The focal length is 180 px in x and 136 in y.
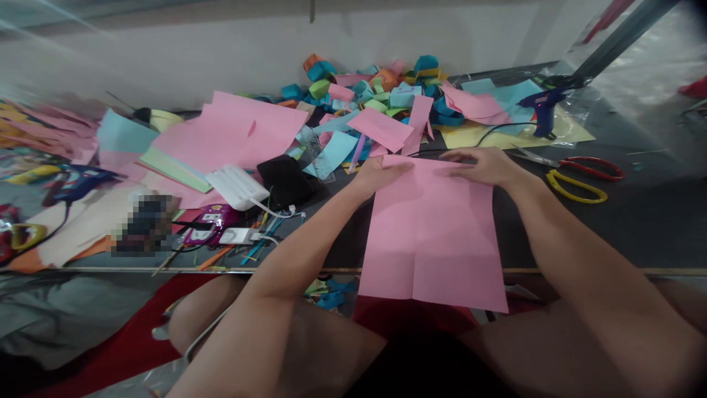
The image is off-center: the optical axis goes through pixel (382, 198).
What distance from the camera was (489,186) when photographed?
0.317 meters

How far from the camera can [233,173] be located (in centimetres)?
36.9

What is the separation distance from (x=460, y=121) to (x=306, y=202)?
0.420m

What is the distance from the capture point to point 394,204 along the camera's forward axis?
300mm

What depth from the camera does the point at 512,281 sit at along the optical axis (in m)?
0.633

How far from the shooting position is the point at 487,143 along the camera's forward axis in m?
0.387

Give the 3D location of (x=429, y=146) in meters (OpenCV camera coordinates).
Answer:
(0.107, -0.158, 0.401)

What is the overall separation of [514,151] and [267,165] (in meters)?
0.534

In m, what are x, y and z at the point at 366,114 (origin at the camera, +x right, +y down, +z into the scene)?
(-0.036, -0.248, 0.389)

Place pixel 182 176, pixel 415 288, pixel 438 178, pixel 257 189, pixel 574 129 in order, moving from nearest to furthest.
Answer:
pixel 415 288
pixel 438 178
pixel 257 189
pixel 574 129
pixel 182 176

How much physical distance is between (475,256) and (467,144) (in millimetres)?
309

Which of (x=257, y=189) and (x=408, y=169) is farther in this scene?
(x=257, y=189)

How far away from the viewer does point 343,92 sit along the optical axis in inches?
15.63

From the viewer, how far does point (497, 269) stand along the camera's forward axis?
0.263 metres

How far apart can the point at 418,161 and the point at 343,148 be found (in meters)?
0.195

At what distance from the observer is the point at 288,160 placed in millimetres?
402

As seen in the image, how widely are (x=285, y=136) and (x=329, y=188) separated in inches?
8.91

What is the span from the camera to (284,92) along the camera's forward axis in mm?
492

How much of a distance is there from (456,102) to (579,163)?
30.3cm

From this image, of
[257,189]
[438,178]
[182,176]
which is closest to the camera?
[438,178]

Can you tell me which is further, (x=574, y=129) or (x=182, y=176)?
(x=182, y=176)

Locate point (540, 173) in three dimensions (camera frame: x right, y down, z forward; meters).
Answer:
(0.301, -0.065, 0.336)
